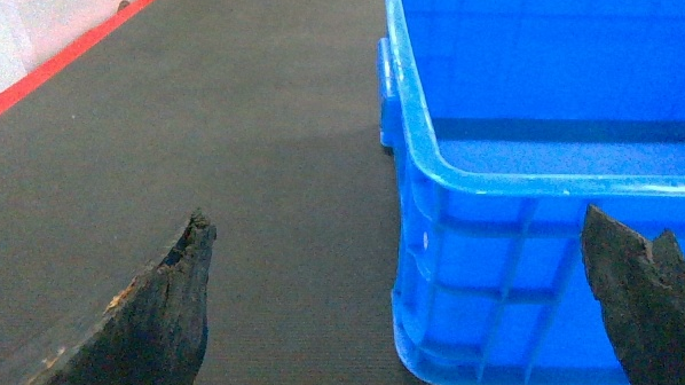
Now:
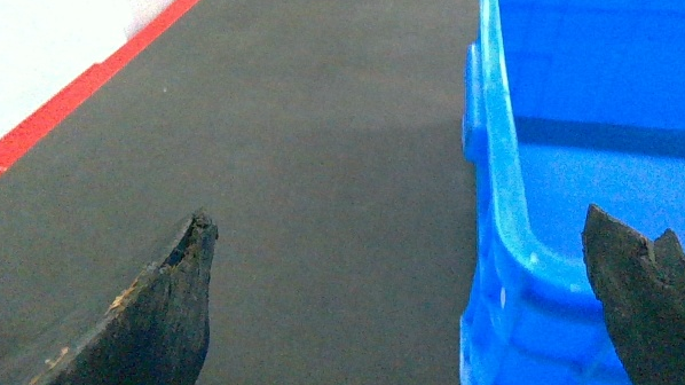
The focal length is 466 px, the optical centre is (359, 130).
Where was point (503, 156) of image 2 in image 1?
[413, 107]
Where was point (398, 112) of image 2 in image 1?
[318, 123]
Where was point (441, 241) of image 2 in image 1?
[368, 229]
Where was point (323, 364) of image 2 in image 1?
[259, 353]
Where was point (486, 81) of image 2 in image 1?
[395, 58]
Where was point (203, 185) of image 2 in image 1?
[120, 201]
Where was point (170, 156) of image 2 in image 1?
[82, 177]
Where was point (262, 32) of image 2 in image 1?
[178, 61]
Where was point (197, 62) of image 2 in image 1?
[109, 90]
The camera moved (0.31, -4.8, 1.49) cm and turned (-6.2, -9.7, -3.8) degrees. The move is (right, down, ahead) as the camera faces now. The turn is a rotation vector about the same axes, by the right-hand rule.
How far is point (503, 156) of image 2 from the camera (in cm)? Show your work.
Same point in image 1: (413, 107)
Lens distortion: small
Corrected for the turn = (413, 107) rotated by (6.2, 9.7, 3.8) degrees = (500, 61)
Disparity in y = 61 - 156 = -95 px
Pixels from centre = 61 - 130 = -69 px
Depth = (focal length * move down - pixels from centre * move ahead) / disparity = (466 * (-4.8) - (-69) * 1.49) / (-95) = (-2236.8 - (-102.81)) / (-95) = -2133.99 / (-95) = 22.5 cm
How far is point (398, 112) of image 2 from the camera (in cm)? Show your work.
Same point in image 1: (318, 123)
Lens distortion: small
Corrected for the turn = (318, 123) rotated by (6.2, 9.7, 3.8) degrees = (399, 72)
Disparity in y = 72 - 112 = -40 px
Pixels from centre = 72 - 130 = -58 px
Depth = (focal length * move down - pixels from centre * move ahead) / disparity = (466 * (-4.8) - (-58) * 1.49) / (-40) = (-2236.8 - (-86.42)) / (-40) = -2150.38 / (-40) = 53.8 cm
